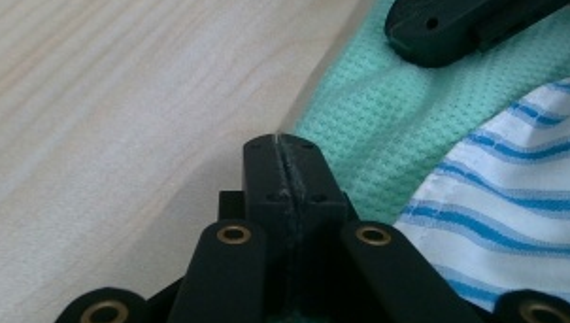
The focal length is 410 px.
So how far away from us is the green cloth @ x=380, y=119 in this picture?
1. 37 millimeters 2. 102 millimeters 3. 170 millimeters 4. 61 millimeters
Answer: 2
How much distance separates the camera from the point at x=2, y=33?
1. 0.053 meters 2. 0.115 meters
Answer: 2
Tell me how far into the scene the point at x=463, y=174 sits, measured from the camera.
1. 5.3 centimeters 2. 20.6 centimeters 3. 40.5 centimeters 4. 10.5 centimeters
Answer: 4
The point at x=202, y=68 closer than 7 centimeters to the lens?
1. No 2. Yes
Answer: 1
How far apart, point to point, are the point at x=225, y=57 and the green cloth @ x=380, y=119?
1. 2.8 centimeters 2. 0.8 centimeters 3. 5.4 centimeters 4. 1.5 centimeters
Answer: 3
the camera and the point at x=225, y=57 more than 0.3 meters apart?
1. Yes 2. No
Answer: 2
